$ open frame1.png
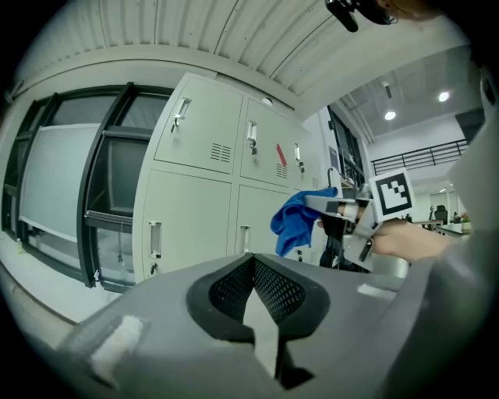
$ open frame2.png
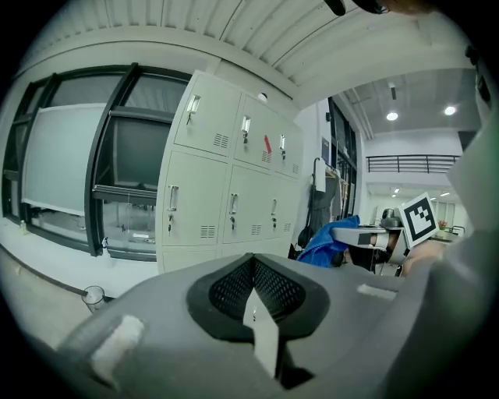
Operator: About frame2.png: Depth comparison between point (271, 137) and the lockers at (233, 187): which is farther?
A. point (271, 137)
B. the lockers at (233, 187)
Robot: A
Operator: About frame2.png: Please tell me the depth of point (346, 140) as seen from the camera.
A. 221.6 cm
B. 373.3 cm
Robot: B
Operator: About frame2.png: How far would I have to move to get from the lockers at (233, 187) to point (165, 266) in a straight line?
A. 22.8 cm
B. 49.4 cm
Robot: B
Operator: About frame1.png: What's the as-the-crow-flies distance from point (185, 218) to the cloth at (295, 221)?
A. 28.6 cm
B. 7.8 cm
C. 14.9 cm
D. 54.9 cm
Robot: A
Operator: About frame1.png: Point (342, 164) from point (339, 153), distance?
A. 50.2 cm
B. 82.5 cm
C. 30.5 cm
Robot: C
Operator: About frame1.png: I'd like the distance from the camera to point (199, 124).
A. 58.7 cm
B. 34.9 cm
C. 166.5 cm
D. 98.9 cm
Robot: B
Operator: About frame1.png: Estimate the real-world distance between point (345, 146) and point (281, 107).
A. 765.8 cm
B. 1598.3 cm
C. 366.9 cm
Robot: C
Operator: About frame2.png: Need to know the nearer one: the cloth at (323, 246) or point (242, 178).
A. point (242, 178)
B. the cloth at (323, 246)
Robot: B
